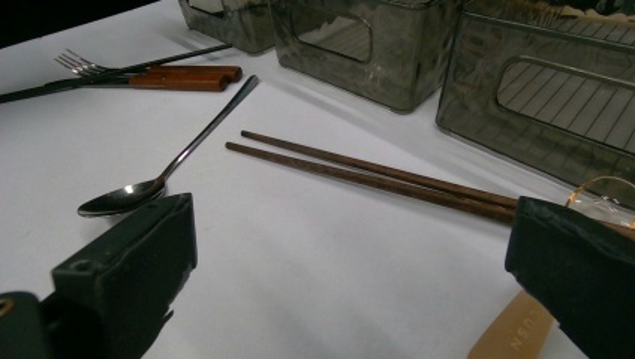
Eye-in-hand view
As seen in the photo, which lies farther from the camera: the point at (190,246) or the point at (313,277)?
Answer: point at (313,277)
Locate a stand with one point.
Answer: Not in this picture.
What is the depth value of the point at (595,240)? Measure in cm.
Answer: 6.5
Give the pixel coordinates of the brown chopsticks.
Answer: (375,175)
